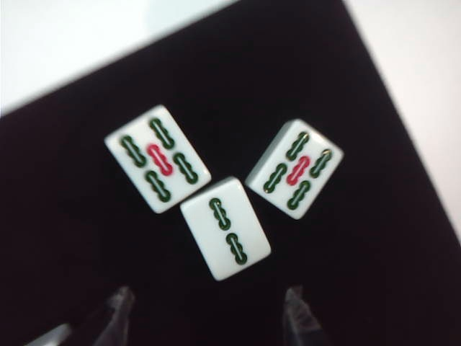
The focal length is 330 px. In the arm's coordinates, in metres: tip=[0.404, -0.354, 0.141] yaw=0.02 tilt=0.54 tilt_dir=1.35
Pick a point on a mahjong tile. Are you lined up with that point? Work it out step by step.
Mahjong tile: at (151, 148)
Going straight down, the gripper lands at: (198, 252)
Error right in the picture ≈ -0.024 m
Error up in the picture ≈ 0.050 m
Picture right, in the arm's axes = (cos(yaw), sin(yaw)) = (cos(0.02), sin(0.02)) = (1.000, 0.020)
Picture up, in the arm's axes = (-sin(yaw), cos(yaw)) = (-0.020, 1.000)
Move = error right × picture right + error up × picture up = -0.024 × (1.000, 0.020) + 0.050 × (-0.020, 1.000) = (-0.025, 0.050) m
Goal = tip + move = (0.404, -0.354) + (-0.025, 0.050) = (0.379, -0.304) m
Distance to move = √((-0.025)² + 0.050²) = 0.056 m
Lined up (within 0.02 m)? 0.056 ≥ 0.02, so no
